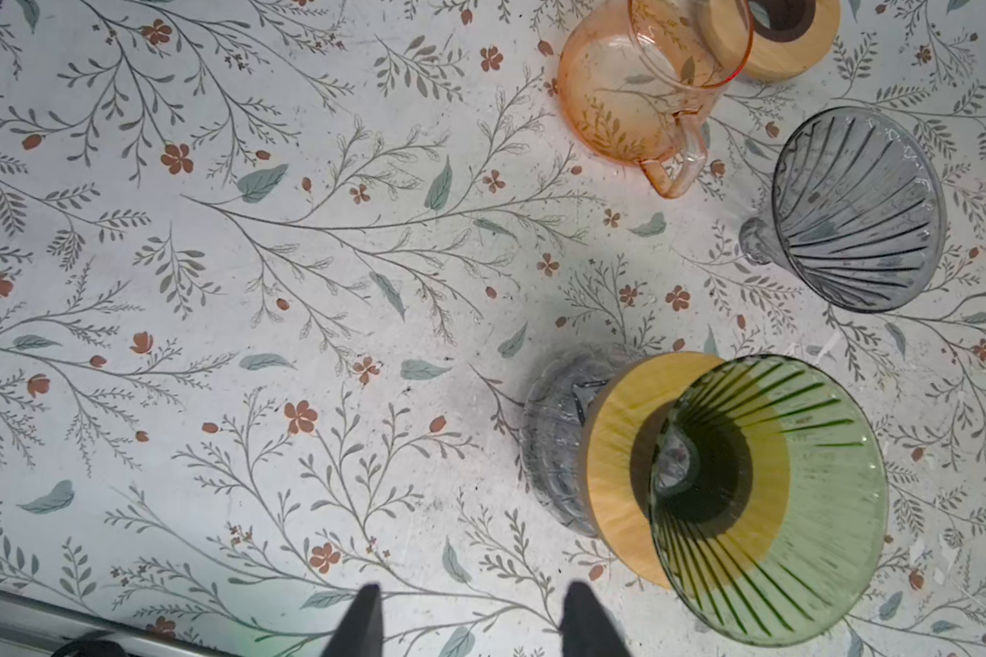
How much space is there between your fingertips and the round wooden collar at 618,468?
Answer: 16.2 centimeters
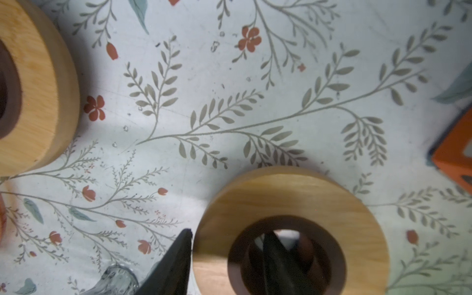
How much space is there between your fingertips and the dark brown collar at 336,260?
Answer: 5.7 centimeters
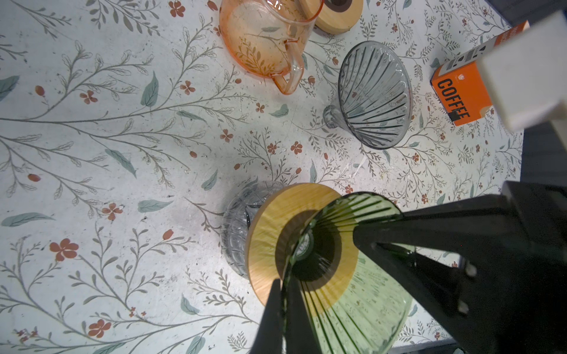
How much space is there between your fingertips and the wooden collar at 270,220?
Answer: 5.4 centimeters
